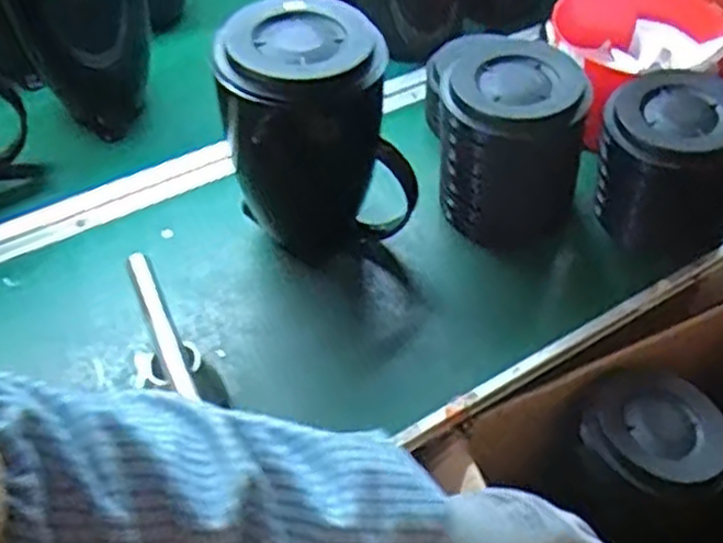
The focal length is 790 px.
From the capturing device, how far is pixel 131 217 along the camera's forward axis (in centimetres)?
71.9

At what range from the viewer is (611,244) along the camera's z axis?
28.02 inches

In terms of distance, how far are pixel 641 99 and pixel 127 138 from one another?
495 millimetres

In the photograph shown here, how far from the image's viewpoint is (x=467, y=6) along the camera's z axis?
0.938 metres

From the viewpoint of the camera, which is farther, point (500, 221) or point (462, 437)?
point (500, 221)

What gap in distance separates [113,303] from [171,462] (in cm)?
35.7

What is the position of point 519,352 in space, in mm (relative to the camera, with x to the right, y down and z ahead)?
(128, 66, 636)

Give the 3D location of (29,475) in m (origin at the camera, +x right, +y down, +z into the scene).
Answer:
(-0.123, 0.075, 0.301)

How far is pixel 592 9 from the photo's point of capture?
815 mm

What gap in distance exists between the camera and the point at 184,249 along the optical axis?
2.326ft

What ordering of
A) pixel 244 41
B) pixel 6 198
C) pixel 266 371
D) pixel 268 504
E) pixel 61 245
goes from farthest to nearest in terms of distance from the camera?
pixel 6 198 → pixel 61 245 → pixel 266 371 → pixel 244 41 → pixel 268 504

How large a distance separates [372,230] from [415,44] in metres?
0.329

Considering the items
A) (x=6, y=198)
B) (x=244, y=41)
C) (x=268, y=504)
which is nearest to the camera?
(x=268, y=504)

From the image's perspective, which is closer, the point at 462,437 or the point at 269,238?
the point at 462,437

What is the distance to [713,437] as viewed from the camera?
2.040 ft

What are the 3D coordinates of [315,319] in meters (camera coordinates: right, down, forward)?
(-0.039, 0.041, 0.681)

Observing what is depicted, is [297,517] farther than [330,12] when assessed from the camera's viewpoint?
No

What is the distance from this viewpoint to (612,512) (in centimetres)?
67.5

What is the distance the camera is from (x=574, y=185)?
0.723 m

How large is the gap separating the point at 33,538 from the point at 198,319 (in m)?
0.364

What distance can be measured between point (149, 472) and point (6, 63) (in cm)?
73.9

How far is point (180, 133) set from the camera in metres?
0.794

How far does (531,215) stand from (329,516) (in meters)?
0.440
